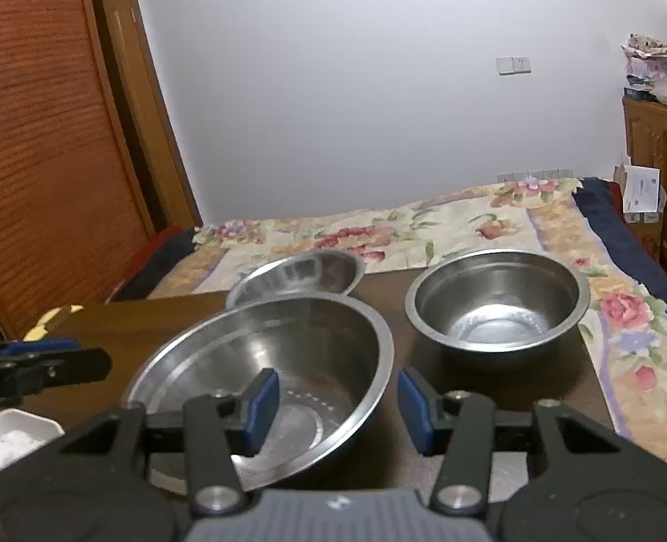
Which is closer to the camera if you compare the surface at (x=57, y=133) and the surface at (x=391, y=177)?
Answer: the surface at (x=57, y=133)
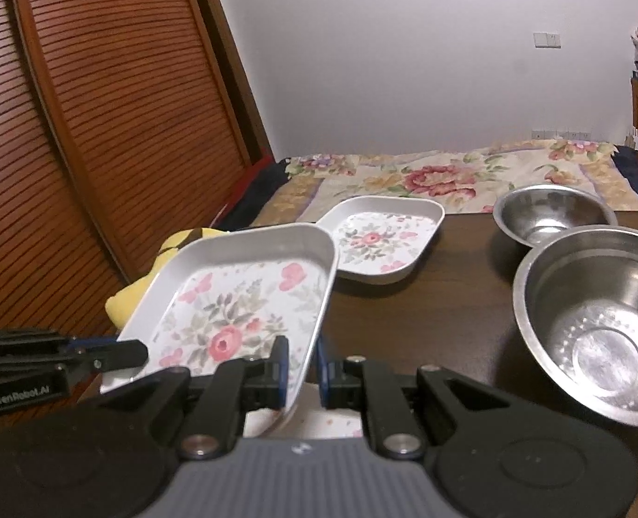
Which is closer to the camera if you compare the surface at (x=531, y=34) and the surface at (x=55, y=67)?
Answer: the surface at (x=55, y=67)
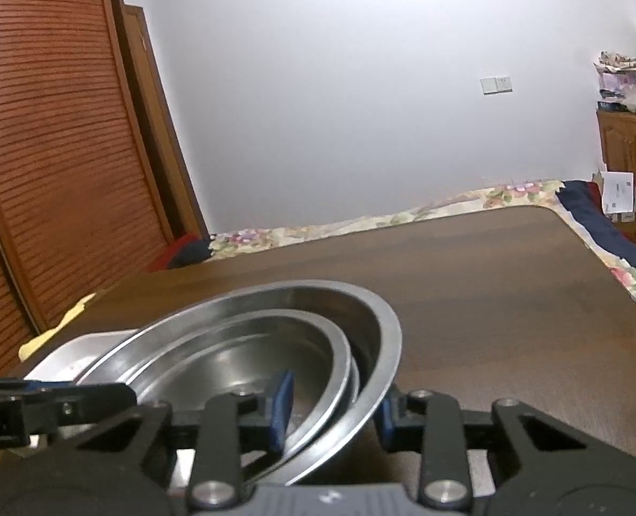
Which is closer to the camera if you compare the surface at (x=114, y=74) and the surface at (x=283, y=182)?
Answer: the surface at (x=114, y=74)
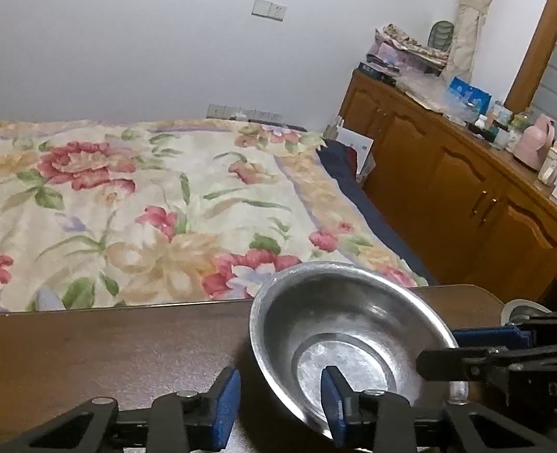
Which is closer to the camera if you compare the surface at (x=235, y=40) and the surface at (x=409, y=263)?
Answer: the surface at (x=409, y=263)
